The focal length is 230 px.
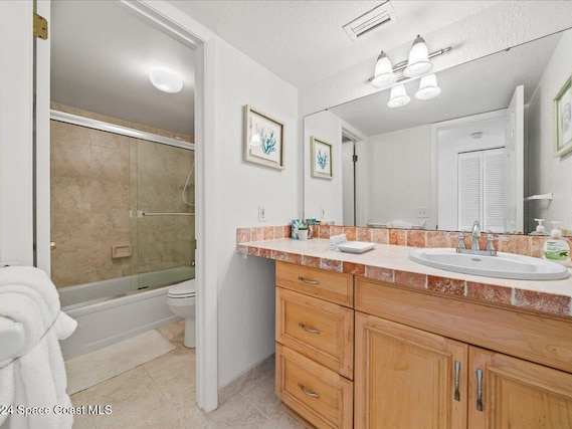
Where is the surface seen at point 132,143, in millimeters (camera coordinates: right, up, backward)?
(-1772, 832, -2772)

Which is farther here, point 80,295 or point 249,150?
point 80,295

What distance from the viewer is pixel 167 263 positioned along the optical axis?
10.2 feet

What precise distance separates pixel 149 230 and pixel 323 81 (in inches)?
105

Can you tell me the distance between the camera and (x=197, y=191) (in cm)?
134

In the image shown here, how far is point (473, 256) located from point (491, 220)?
0.27m

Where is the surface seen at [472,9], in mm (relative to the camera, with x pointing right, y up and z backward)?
(960, 1049, -1120)

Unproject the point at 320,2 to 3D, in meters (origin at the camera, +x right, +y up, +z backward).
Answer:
(0.17, 1.05, -1.12)

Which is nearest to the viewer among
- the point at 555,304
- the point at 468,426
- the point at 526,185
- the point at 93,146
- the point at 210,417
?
the point at 555,304

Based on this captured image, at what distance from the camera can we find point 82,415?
4.31 feet

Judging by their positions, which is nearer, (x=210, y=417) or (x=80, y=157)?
(x=210, y=417)

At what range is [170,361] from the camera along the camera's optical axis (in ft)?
5.76

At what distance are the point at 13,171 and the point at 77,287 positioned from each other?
2325 millimetres

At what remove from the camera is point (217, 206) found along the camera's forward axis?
4.40ft

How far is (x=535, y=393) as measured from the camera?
1.94 feet

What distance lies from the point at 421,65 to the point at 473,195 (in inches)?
30.1

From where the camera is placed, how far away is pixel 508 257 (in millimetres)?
943

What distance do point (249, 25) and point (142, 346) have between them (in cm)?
242

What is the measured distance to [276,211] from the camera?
173 centimetres

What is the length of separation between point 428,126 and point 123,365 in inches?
102

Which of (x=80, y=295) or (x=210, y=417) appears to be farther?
(x=80, y=295)

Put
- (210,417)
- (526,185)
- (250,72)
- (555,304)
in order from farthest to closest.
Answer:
1. (250,72)
2. (210,417)
3. (526,185)
4. (555,304)

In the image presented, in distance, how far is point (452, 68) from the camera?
1.22 m
